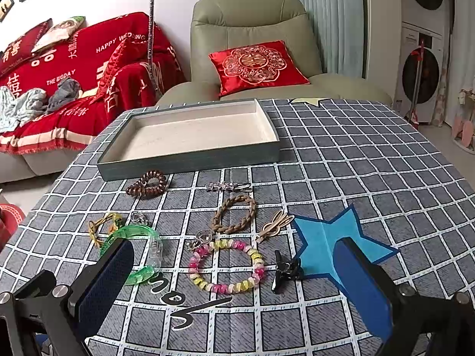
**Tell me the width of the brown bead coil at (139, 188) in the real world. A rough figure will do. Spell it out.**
five centimetres

